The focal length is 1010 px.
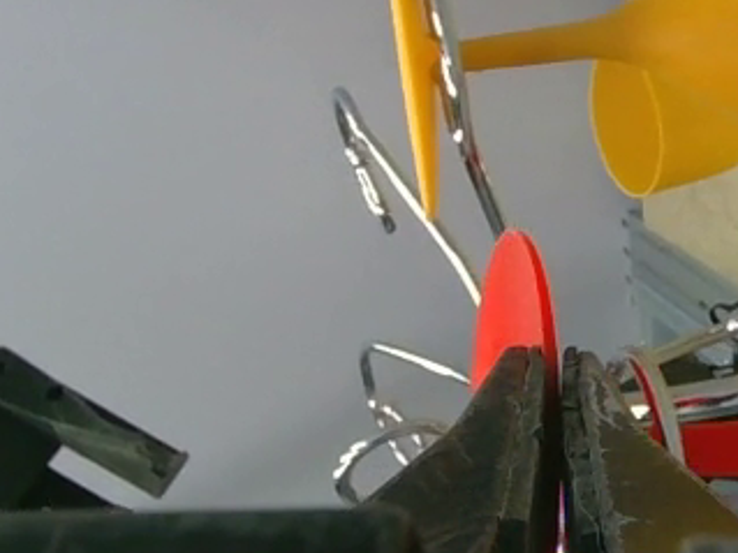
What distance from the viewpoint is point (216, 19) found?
0.796 metres

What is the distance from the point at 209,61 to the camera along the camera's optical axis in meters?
0.807

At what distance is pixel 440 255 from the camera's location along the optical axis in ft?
2.983

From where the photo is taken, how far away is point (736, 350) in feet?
2.482

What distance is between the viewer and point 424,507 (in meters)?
0.087

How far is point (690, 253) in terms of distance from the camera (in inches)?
32.64

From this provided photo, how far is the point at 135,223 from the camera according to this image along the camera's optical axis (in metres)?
0.845

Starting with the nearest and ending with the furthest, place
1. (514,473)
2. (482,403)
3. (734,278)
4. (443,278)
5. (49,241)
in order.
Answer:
(514,473)
(482,403)
(734,278)
(49,241)
(443,278)

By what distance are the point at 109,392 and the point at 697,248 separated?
501mm

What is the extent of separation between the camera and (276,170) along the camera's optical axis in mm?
850

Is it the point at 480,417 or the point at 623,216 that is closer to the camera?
the point at 480,417

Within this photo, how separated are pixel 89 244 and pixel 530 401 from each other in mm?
765

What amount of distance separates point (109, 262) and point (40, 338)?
8.1 cm

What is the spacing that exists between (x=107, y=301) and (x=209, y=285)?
3.08 inches

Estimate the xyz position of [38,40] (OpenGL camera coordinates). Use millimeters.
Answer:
(-236, 174, -779)

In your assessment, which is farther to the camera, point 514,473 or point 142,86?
point 142,86

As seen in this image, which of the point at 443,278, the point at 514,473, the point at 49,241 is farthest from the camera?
the point at 443,278

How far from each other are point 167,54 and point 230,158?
3.73 inches

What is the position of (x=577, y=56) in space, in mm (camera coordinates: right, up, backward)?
(51, 54, -240)

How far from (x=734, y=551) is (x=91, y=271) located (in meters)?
0.849

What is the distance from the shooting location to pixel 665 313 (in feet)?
2.956

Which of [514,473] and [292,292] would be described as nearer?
[514,473]

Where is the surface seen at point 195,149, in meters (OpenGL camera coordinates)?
(-0.133, 0.102, -0.832)
